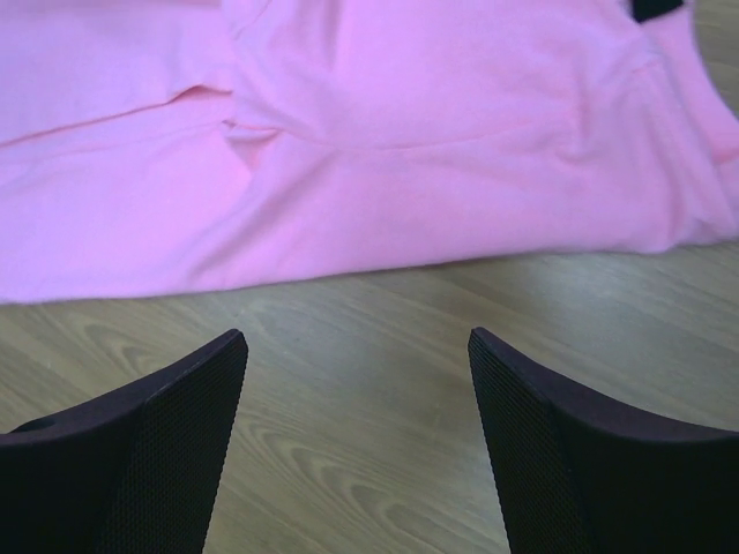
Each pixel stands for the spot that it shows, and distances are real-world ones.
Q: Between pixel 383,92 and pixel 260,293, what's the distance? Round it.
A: 0.13 m
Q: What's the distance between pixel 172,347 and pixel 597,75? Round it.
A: 0.28 m
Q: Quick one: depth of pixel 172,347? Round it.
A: 0.29 m
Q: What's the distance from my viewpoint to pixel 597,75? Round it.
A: 0.22 m
